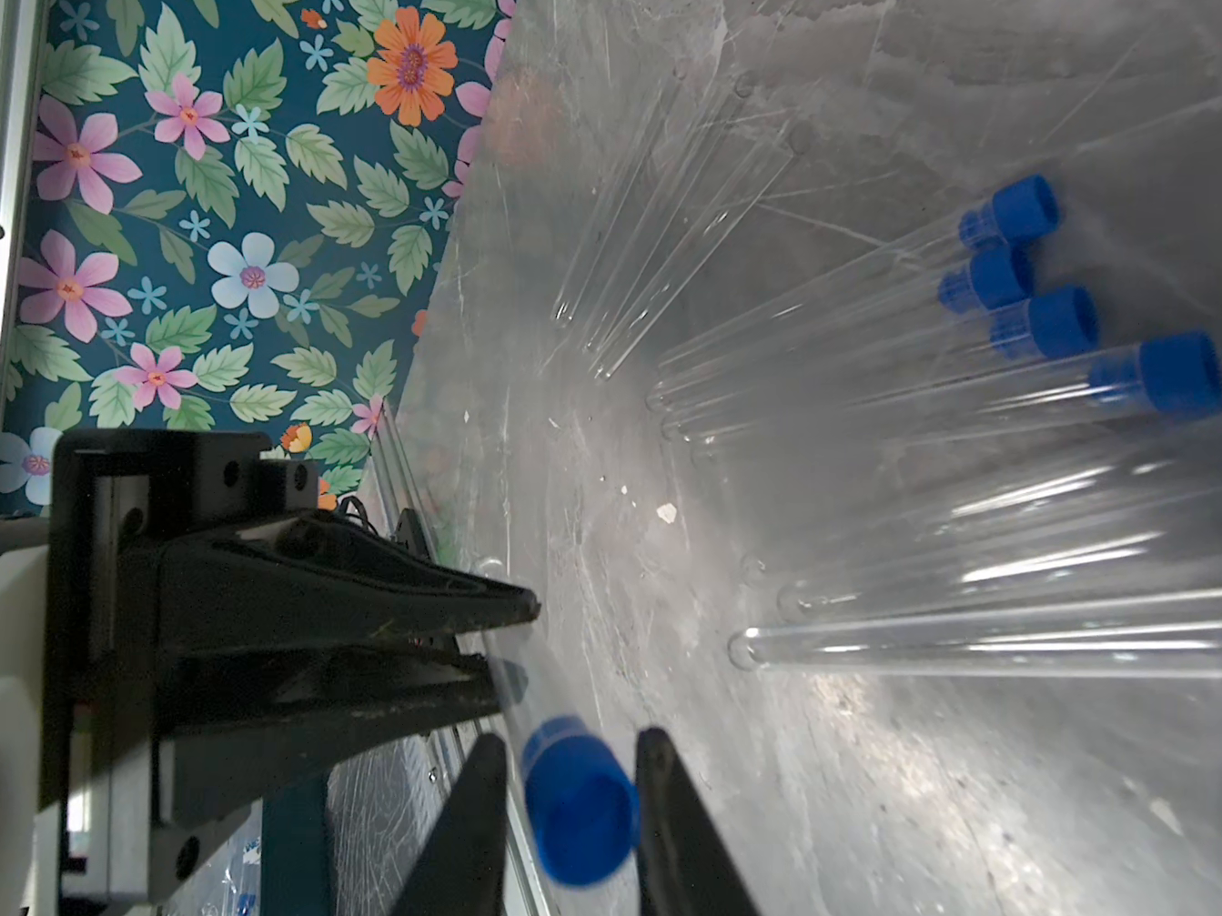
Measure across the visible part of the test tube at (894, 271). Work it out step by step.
Actual size: about 15.8 cm
Opposite edges: (664, 378), (1055, 197)
Size in the image = sqrt((1055 - 664)^2 + (378 - 197)^2) = 431 px
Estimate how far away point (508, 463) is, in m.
0.431
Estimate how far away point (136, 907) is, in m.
0.134
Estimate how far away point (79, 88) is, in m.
0.566
